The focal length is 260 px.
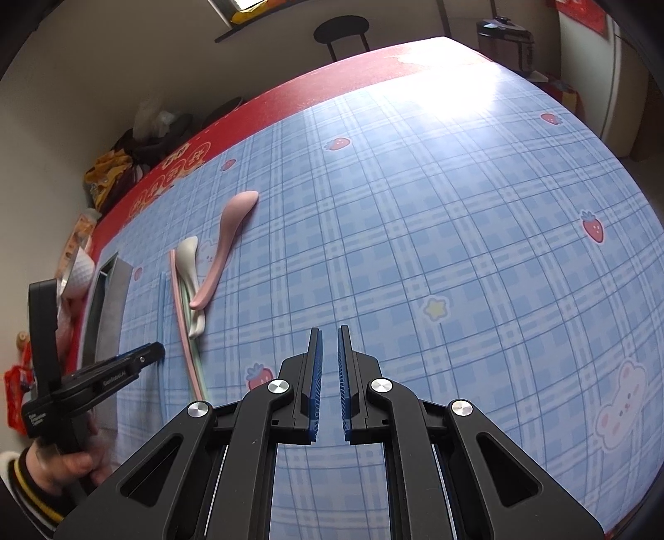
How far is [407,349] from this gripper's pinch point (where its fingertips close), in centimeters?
5.4

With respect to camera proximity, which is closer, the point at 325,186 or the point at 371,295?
the point at 371,295

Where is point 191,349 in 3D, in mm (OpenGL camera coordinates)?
(-128, -69, -210)

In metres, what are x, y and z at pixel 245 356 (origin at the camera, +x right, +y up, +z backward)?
(-0.066, -0.065, -0.192)

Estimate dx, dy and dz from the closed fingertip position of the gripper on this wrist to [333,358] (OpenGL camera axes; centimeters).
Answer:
(0.3, -1.9, -3.7)

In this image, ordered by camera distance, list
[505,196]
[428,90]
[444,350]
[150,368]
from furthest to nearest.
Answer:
1. [428,90]
2. [150,368]
3. [505,196]
4. [444,350]

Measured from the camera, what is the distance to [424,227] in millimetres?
181

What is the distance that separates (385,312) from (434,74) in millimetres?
368

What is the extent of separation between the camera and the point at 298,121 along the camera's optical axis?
32.3cm

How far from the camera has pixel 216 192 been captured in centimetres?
31.9

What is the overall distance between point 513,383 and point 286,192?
0.26 metres

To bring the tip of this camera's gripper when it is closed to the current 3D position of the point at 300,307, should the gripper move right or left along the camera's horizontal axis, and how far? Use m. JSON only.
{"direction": "left", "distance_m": 0.022}

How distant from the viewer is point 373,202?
0.21m

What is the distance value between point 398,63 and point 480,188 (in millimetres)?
334

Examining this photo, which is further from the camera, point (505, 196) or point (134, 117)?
point (134, 117)

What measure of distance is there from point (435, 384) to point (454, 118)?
26.4 centimetres

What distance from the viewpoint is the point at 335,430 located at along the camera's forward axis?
14.4 centimetres

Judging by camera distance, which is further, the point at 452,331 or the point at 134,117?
the point at 134,117

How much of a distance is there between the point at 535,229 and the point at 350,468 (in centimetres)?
21.1

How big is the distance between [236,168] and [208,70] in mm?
1041

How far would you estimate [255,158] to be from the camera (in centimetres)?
31.6

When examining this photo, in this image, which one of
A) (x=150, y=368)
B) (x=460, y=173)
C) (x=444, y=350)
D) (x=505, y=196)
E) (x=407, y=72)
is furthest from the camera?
(x=407, y=72)

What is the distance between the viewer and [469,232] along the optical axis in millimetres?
164

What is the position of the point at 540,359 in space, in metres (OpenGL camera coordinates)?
(0.131, -0.051, -0.111)

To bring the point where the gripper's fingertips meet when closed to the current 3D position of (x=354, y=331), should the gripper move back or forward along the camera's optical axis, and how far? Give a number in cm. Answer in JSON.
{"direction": "forward", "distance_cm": 4.0}

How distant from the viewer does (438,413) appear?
0.07 metres

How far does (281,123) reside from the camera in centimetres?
34.0
